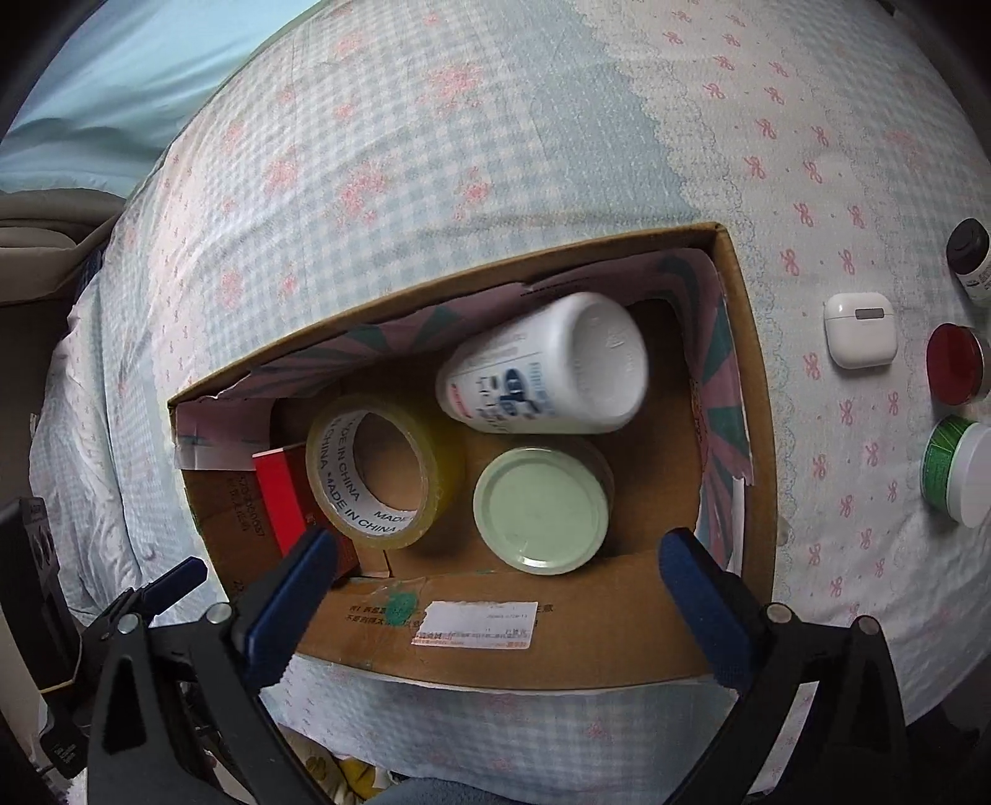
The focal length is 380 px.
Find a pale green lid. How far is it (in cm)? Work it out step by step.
Location: (542, 509)
Edge pixels: (473, 507), (608, 514)
Size in pixels = √((608 − 473)² + (514 − 507)²) = 135 px
Real size ≈ 6.8 cm
Distance = focal length × real size / size in pixels = 380 × 6.8 / 135 = 19.1 cm
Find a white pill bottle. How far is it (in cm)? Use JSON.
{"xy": [565, 367], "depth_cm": 12.5}
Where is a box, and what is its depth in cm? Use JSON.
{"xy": [611, 627], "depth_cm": 15.5}
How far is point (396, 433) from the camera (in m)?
0.244
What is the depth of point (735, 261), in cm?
8.9
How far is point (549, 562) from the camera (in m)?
0.186
